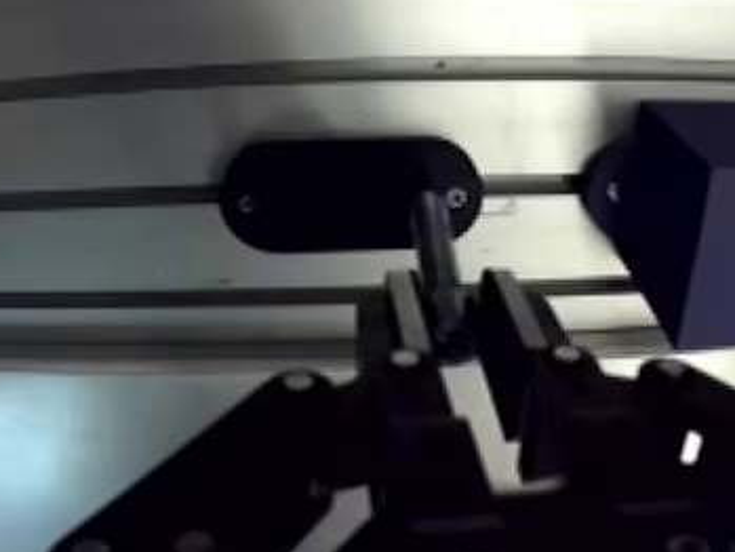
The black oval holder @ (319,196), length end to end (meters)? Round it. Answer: 0.10
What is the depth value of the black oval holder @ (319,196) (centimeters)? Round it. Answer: 31
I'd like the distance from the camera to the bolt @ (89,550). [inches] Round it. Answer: 4
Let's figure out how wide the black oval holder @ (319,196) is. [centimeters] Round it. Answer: 4
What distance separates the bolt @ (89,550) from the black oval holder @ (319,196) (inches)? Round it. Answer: 9
